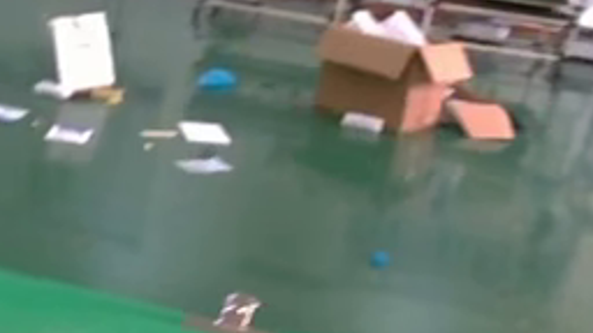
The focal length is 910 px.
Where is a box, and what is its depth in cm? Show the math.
Position in the image: (371, 75)
Opposite edges: (320, 70), (450, 92)
Size in pixels = sqrt((450 - 320)^2 + (92 - 70)^2) = 132 px
Physical size ≈ 60.6 cm
Distance from the camera = focal length * physical size / size in pixels = 910 * 60.6 / 132 = 417.8 cm
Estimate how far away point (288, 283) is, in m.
2.778
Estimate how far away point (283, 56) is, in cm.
527.1
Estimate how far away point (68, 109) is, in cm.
395.7
